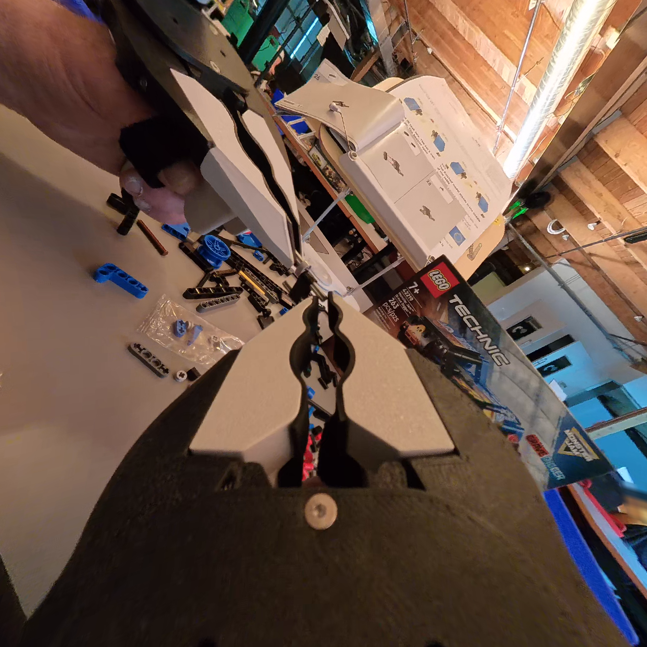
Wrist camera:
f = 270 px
Measured from the camera, the point at column 121, row 313 is 19.2 centimetres away.
From the viewpoint of this photo, the point at column 47, row 571 is 10.8 centimetres away.
The depth of the point at column 65, row 576 is 4.5 centimetres.
The camera sees the point at column 205, row 121 at a depth of 12.9 centimetres.
Going straight from the point at column 146, row 409 to the point at column 47, row 571 covers 7.6 centimetres.
